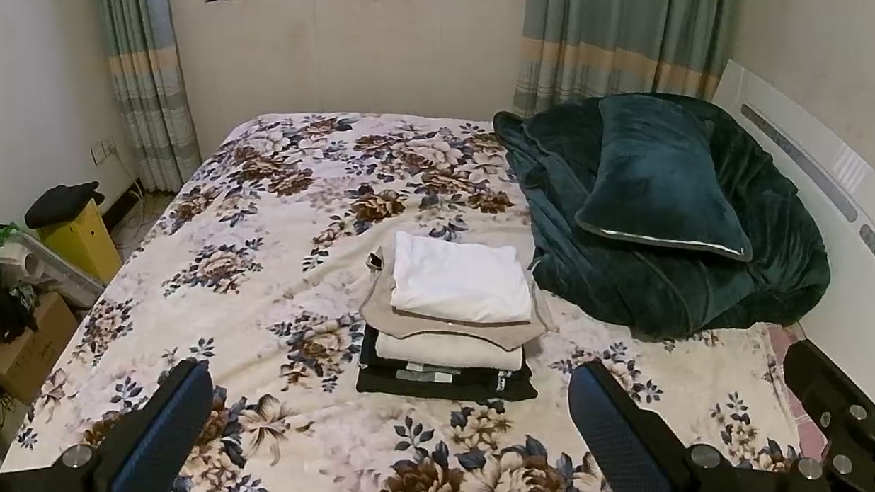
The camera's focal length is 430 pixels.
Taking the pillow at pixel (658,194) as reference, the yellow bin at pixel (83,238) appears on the left side in the photo.
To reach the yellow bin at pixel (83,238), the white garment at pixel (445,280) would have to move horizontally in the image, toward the left.
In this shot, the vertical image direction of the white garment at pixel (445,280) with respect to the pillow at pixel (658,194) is down.
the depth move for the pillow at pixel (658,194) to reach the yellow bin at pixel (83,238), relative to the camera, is farther
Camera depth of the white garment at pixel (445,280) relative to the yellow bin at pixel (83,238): closer.
